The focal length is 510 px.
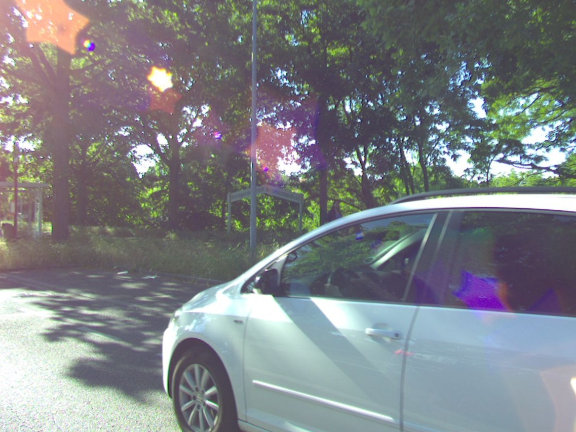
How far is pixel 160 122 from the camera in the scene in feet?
76.6

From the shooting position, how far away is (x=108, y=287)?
1036 cm

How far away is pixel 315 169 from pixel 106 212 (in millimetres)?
17488

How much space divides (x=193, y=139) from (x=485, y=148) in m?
13.9

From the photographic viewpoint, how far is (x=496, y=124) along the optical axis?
27.0m

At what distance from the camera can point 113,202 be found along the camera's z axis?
33.4 metres

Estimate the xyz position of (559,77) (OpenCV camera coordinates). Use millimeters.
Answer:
(4559, -2260, 8194)

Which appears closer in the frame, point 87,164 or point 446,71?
point 446,71

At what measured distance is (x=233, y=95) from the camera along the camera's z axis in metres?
23.6

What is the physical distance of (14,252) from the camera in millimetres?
13449

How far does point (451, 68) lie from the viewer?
179 inches

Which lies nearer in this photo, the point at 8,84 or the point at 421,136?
the point at 421,136

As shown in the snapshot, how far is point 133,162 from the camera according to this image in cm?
3302

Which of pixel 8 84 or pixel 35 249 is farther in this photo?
pixel 8 84

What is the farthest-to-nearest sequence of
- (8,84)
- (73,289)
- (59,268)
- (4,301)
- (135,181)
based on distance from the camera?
(135,181) > (8,84) > (59,268) > (73,289) > (4,301)

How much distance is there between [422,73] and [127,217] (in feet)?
109

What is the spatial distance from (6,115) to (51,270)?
63.1ft

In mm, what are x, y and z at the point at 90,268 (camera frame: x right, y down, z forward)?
(-5003, 1285, 13182)

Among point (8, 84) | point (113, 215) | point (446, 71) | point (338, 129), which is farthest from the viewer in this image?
point (113, 215)

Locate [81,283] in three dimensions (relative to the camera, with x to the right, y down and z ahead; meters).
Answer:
(-4.26, 1.36, 10.79)

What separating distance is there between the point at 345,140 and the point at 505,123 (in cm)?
1306

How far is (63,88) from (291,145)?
7734 millimetres

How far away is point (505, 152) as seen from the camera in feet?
76.1
